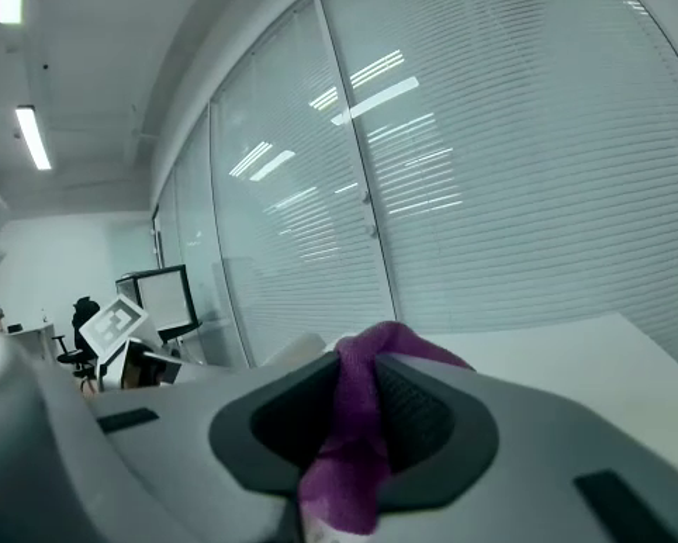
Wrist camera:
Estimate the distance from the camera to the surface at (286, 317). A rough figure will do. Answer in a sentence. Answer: The z-distance from the camera to the surface at (286, 317) is 999 mm.
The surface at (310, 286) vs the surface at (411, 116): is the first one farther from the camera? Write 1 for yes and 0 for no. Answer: 1
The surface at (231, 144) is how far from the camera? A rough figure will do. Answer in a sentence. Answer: The distance between the lens and the surface at (231, 144) is 1075 mm.
